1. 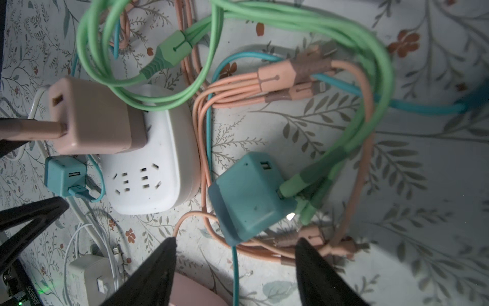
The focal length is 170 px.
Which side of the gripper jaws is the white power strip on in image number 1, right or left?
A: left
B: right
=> A
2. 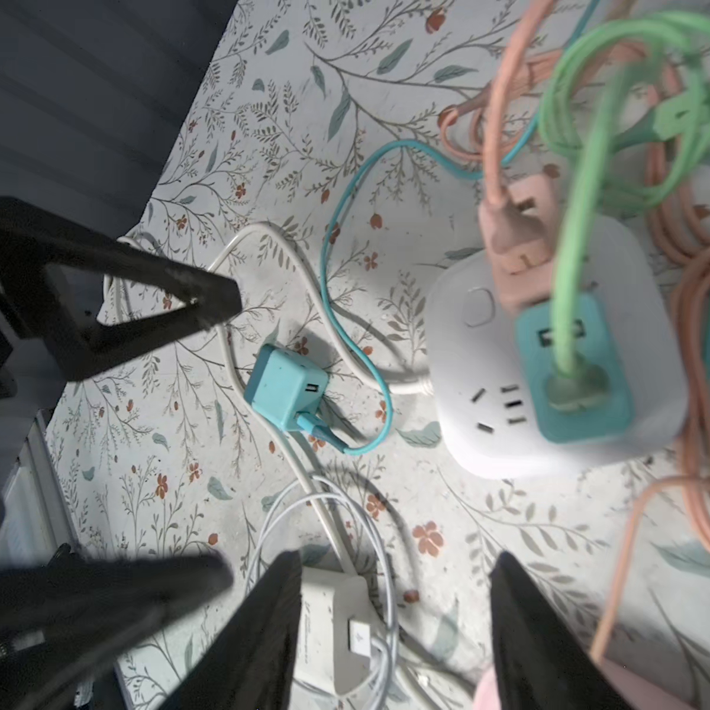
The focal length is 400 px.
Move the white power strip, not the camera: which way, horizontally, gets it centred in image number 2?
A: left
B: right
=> A
